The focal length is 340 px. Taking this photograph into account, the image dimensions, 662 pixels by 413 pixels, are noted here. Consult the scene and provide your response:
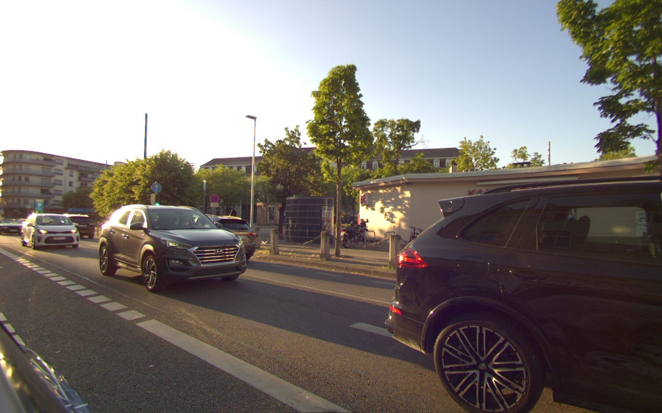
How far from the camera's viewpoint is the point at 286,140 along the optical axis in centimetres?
2544

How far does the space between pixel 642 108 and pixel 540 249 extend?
7258mm

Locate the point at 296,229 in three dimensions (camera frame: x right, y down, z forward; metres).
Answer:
(-1.68, 1.38, 19.96)

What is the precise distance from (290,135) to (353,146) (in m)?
13.0

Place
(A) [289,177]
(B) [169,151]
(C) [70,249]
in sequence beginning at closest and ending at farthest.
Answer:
(C) [70,249]
(A) [289,177]
(B) [169,151]

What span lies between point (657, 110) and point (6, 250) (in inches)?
883

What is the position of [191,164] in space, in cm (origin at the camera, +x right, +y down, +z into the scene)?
(-1213, -357, 3108)

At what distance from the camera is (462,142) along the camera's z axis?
113 ft

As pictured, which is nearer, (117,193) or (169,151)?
(169,151)

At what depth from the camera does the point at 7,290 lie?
6.65m

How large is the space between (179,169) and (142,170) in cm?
393

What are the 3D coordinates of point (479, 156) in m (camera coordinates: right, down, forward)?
(15.49, -4.77, 34.70)

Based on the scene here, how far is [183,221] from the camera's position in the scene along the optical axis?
27.0 feet

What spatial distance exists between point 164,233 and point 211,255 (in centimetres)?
93

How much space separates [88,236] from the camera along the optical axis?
23807 millimetres

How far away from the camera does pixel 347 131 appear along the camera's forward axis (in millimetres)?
12298

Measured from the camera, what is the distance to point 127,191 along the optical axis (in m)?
32.1

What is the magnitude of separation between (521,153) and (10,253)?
45.1 m

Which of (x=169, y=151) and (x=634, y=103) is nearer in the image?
(x=634, y=103)

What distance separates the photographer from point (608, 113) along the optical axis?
783 cm

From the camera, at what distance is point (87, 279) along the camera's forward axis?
7.63 m

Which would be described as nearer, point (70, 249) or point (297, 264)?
point (297, 264)

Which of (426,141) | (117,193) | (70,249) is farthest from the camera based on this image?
(117,193)
